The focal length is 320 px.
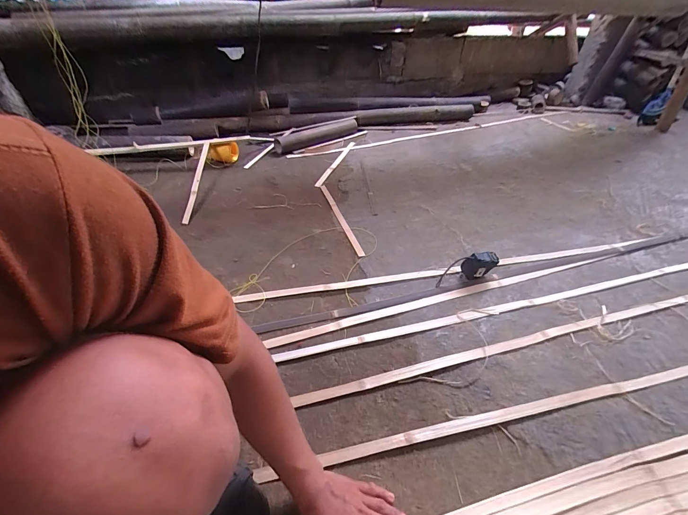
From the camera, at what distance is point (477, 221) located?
3.649 feet

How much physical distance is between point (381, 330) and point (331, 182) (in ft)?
2.429

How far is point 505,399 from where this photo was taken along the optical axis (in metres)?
0.637

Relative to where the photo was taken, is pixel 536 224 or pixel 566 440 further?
pixel 536 224

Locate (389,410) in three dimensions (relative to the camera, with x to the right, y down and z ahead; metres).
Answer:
(0.088, 0.298, 0.620)

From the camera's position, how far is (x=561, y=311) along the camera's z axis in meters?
0.812

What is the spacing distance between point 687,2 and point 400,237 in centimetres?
192.4

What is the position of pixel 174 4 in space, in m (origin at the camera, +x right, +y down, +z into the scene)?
(-0.789, -1.177, 1.486)

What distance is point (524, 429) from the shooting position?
0.598 m

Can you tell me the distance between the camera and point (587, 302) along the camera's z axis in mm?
838

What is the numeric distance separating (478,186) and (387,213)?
457 mm

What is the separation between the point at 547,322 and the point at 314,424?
602 mm

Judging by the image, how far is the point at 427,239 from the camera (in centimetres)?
103.4

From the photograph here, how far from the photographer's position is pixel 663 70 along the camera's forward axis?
5.838 feet

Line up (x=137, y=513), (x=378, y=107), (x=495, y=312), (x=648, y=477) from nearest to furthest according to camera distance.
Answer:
(x=137, y=513), (x=648, y=477), (x=495, y=312), (x=378, y=107)

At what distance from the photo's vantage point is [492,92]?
1.927 meters

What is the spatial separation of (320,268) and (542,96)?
78.92 inches

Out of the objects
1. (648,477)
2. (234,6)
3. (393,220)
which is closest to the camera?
(648,477)

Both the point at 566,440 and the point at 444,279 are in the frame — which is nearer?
the point at 566,440

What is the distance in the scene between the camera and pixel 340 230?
1056 millimetres

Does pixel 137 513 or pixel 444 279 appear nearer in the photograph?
pixel 137 513

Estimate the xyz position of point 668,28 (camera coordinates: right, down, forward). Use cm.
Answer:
(169.8, -120.0, 167.3)

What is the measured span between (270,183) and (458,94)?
1352 mm
